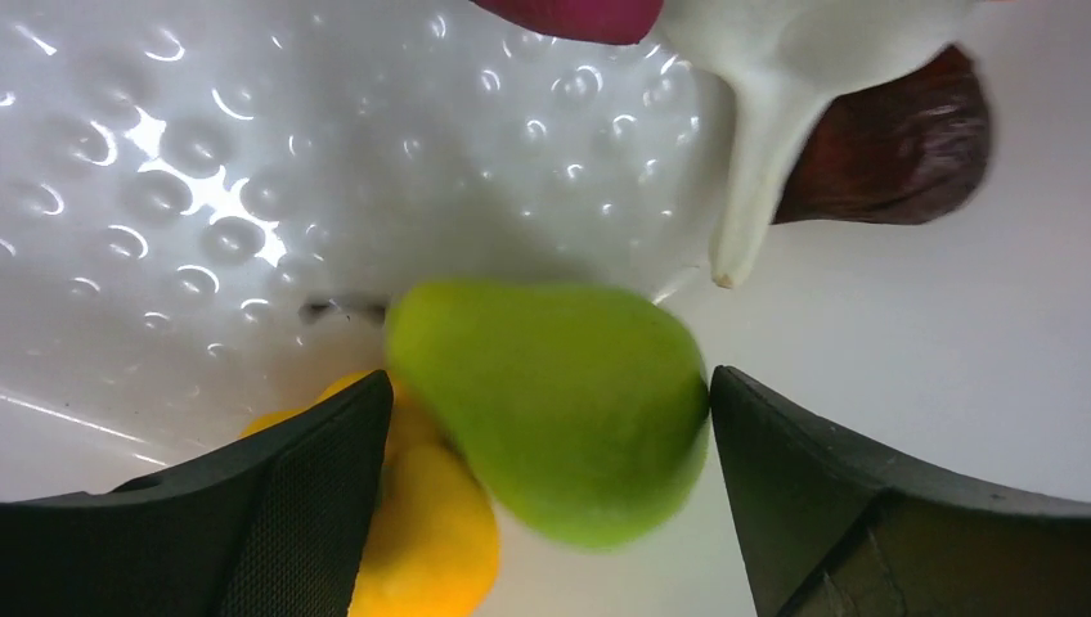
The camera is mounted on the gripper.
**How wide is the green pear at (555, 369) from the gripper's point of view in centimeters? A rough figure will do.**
7

